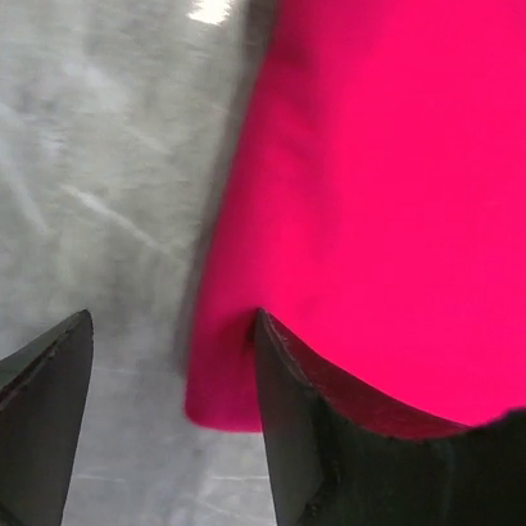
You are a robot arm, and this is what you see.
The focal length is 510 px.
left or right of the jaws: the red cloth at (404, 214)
It's right for the red cloth at (404, 214).
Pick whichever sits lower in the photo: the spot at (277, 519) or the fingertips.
The spot at (277, 519) is lower in the photo.
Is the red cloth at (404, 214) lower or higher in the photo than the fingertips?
The red cloth at (404, 214) is higher in the photo.
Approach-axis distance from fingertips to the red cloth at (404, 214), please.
2.9 cm ahead.
